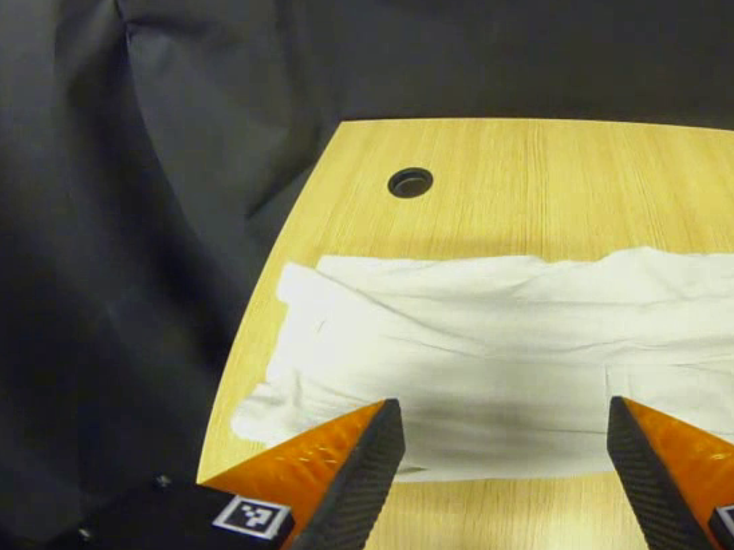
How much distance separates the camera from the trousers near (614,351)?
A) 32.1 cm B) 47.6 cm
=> A
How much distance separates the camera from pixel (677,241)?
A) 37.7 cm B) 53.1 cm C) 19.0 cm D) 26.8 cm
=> A
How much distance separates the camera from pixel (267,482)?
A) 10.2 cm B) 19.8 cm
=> A
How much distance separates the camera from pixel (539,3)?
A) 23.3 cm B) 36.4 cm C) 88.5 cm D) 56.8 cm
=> B
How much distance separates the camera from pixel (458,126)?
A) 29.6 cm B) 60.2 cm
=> B
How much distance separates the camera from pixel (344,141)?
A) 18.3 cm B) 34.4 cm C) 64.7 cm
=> C
